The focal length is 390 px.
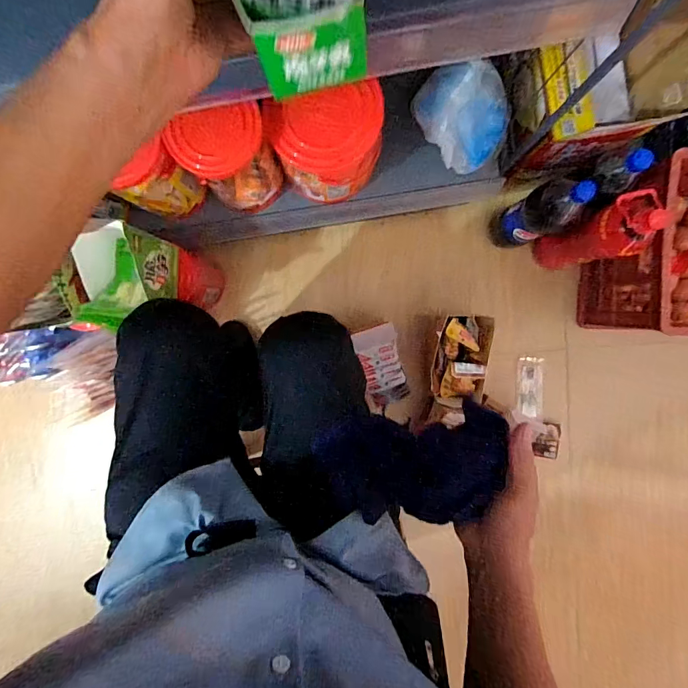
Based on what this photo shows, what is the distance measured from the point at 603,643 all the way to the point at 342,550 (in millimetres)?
971

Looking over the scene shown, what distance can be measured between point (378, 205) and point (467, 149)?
189 mm

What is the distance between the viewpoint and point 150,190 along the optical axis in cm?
58.0

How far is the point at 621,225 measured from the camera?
63.4cm

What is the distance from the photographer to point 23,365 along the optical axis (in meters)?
0.748

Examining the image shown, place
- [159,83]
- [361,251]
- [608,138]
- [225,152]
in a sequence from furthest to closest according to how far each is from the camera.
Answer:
[361,251] > [608,138] > [225,152] > [159,83]

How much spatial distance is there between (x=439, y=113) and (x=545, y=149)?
18.2cm

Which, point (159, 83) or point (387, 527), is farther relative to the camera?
point (387, 527)

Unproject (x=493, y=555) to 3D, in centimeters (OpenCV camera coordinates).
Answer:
(13.6, 19.3, 35.8)

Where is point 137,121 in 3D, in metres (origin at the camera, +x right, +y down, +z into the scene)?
(-0.121, -0.131, 0.230)

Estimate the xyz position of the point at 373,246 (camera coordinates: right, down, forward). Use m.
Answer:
(0.066, -0.224, 0.897)

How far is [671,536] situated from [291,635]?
108.5cm

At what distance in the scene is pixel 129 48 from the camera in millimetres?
211

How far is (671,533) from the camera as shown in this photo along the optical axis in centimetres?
93.6

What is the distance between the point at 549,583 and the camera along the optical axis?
97.3cm

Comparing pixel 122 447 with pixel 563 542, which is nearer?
pixel 122 447

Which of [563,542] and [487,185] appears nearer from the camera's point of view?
[487,185]

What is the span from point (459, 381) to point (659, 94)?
1.853 feet

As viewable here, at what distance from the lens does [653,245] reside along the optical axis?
0.682m

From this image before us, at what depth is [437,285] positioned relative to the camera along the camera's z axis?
0.891m

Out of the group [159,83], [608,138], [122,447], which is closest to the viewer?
[159,83]

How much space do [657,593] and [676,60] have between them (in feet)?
3.676

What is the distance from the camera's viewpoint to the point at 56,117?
0.206 metres
